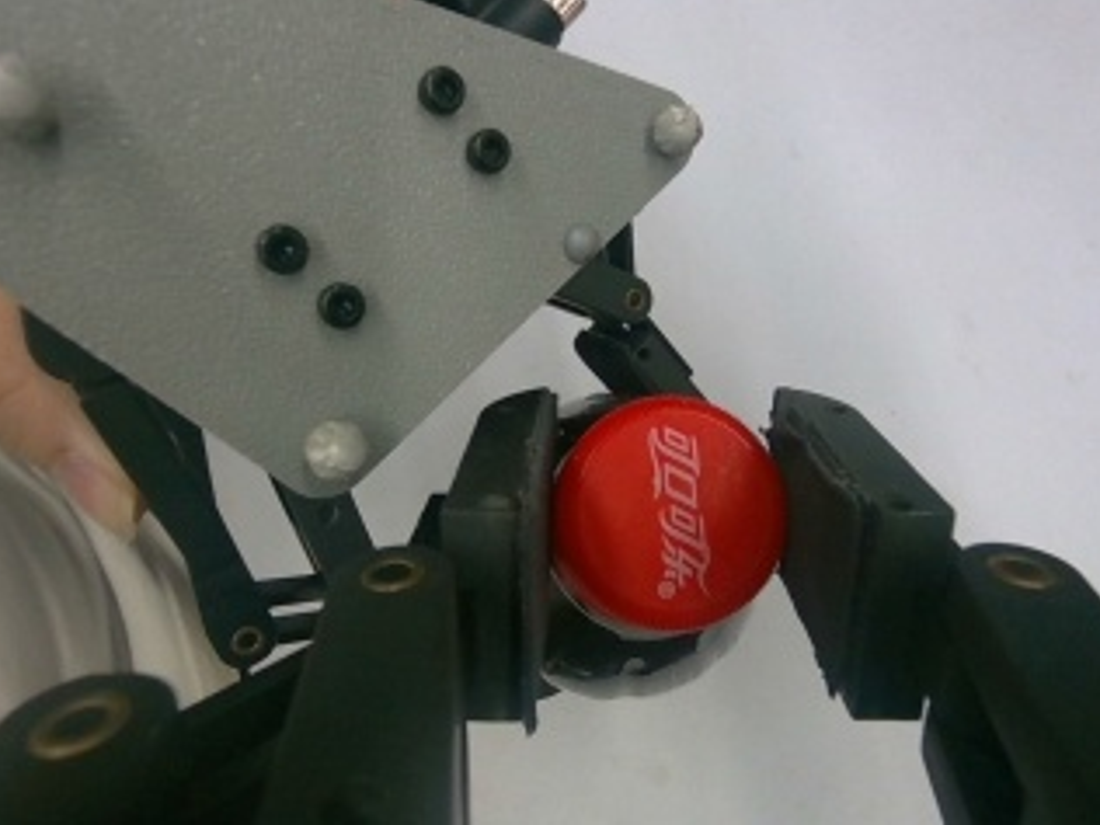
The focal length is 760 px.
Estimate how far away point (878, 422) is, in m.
0.31
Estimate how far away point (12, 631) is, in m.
0.26
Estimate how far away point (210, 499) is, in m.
0.10
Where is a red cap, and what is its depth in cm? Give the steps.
Location: (666, 503)
Endpoints: (670, 398), (670, 631)
Apparent span = 631 - 398 = 233 px
Actual span: about 3.3 cm
Depth = focal length * actual span / apparent span = 760 * 3.3 / 233 = 10.8 cm
